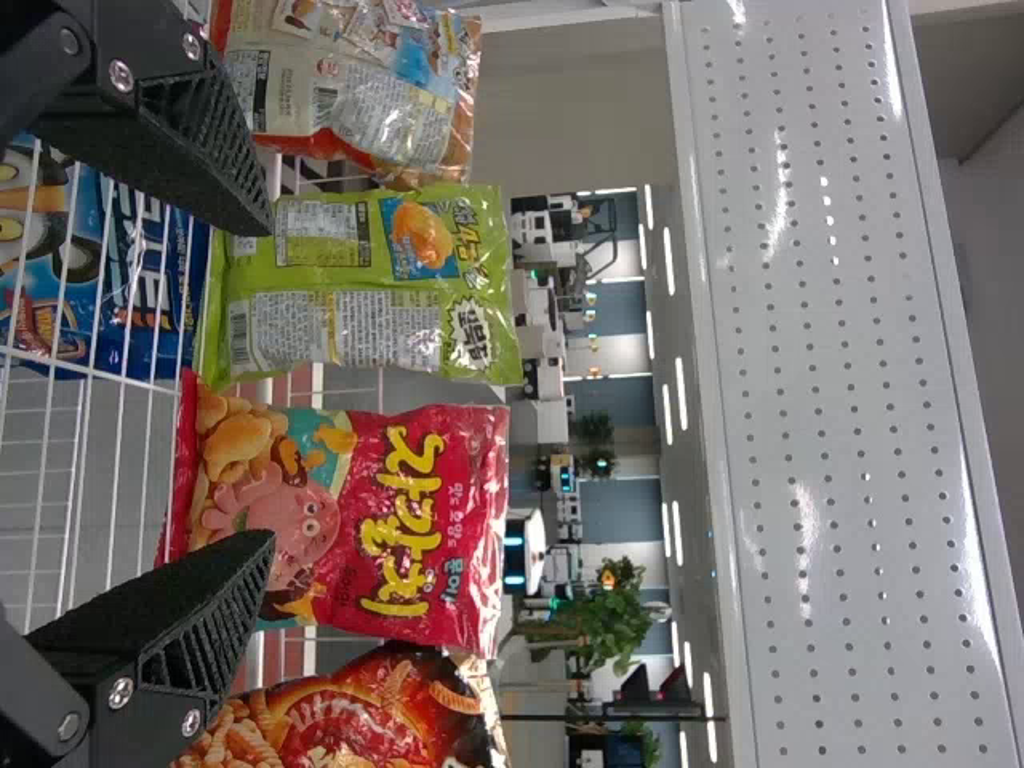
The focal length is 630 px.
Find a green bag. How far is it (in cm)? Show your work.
Position in the image: (362, 288)
Opposite edges: (223, 281), (509, 283)
Size in pixels = √((509 − 223)² + (283 − 281)²) = 286 px
Actual size ≈ 20.5 cm
Distance = focal length × actual size ÷ size in pixels = 630 × 20.5 ÷ 286 = 45.2 cm
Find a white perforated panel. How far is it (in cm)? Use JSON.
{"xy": [847, 386], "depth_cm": 45.0}
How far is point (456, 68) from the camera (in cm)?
49.5
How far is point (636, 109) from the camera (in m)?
2.041
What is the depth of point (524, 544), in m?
4.172
